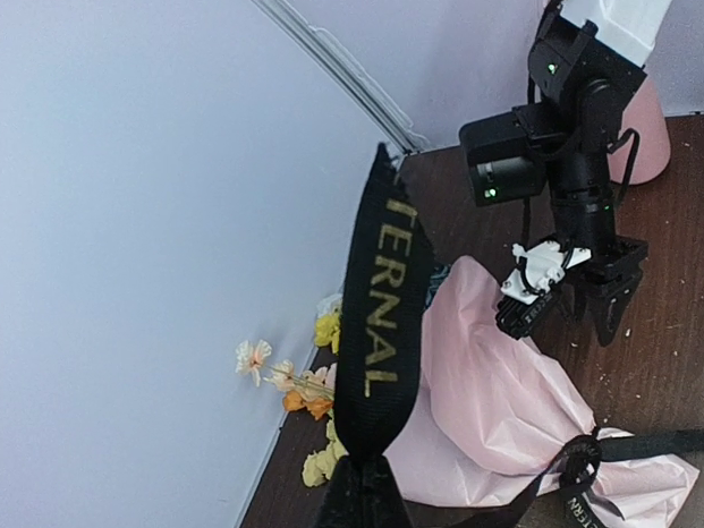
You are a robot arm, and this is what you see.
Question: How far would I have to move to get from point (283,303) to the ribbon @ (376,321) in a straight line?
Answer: Approximately 63.2 cm.

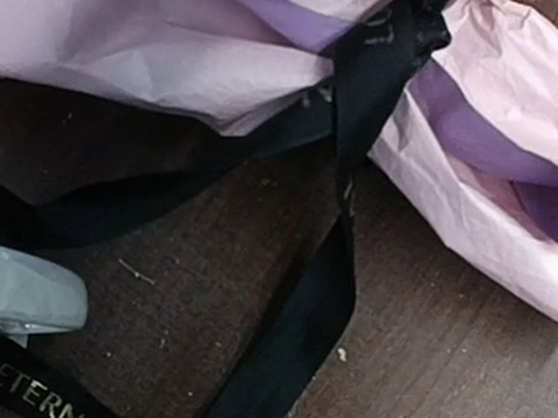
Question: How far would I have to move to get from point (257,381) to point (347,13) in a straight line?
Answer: Approximately 13.4 cm.

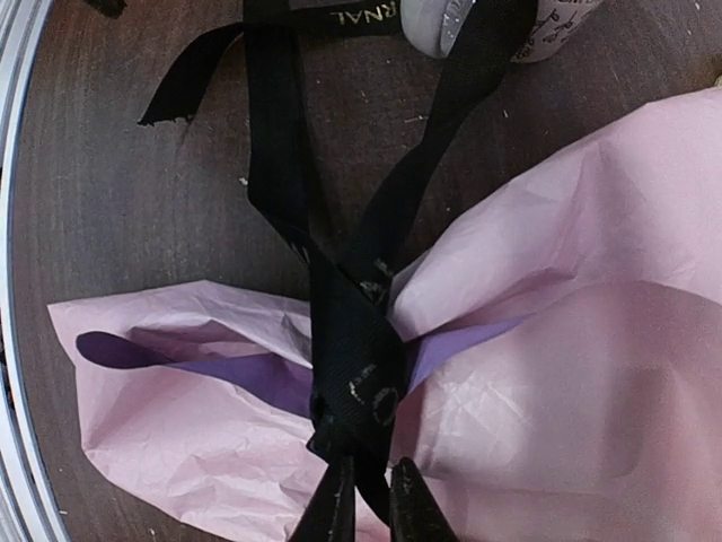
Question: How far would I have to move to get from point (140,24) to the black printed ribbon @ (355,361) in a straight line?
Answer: Approximately 22.6 cm.

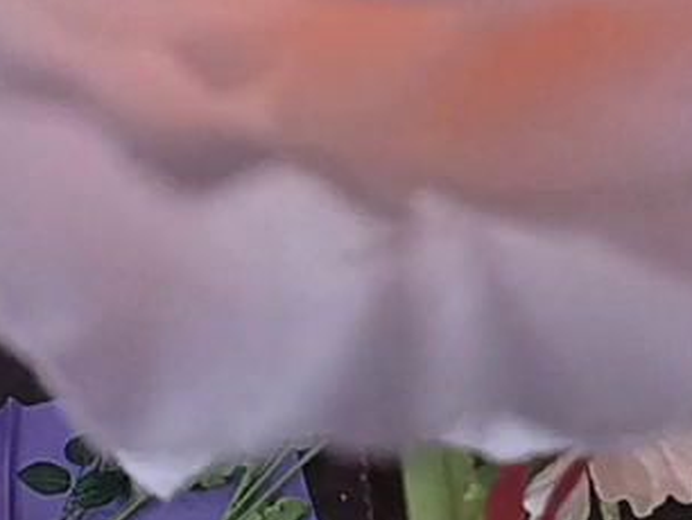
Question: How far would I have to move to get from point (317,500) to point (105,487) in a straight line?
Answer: Approximately 18.0 cm.

